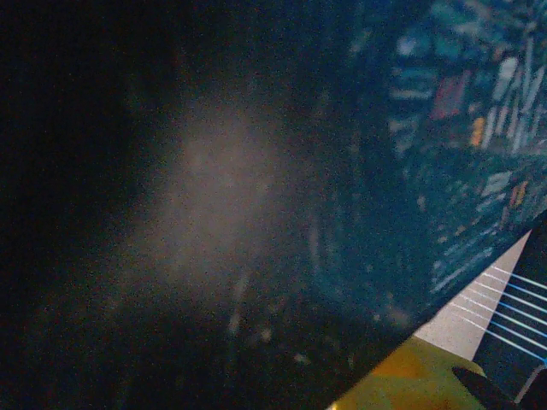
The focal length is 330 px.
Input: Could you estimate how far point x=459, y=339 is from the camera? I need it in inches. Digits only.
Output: 18.0
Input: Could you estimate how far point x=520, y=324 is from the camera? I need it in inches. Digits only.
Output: 21.8
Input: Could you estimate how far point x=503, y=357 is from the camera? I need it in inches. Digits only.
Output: 22.0
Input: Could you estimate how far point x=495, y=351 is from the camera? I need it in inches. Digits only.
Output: 22.3
